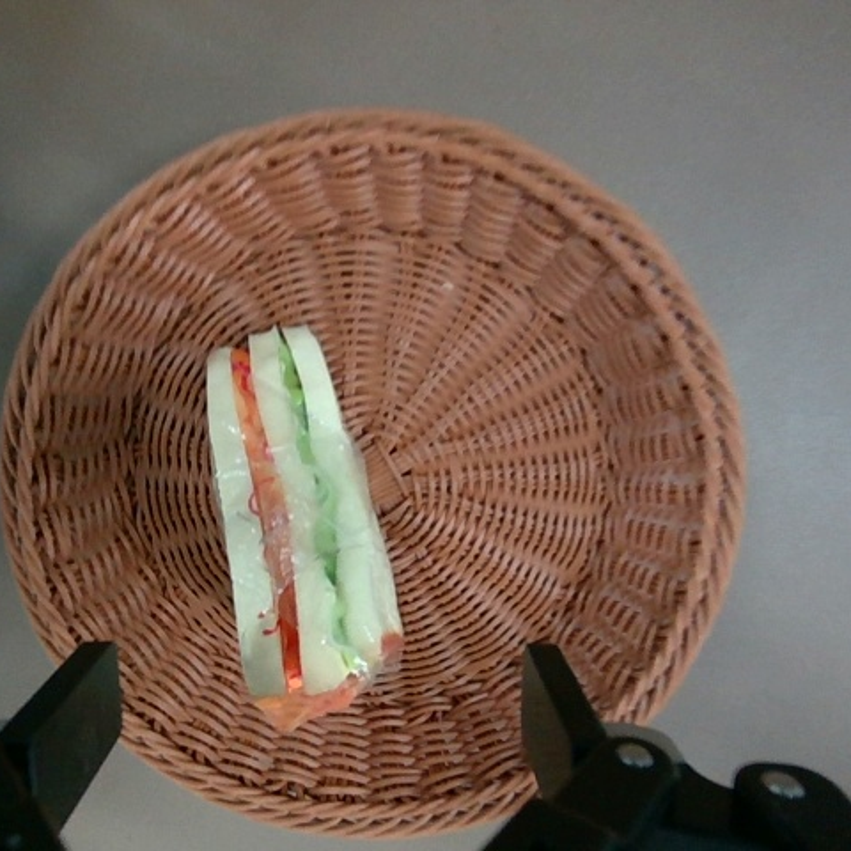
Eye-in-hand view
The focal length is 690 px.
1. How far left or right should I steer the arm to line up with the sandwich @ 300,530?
13 mm to the left.
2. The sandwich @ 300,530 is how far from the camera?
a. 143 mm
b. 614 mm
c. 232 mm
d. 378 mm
c
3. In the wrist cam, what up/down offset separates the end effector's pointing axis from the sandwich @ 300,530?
8 mm up.
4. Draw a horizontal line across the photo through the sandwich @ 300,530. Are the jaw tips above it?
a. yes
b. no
b
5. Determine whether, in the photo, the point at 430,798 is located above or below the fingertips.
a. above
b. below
b
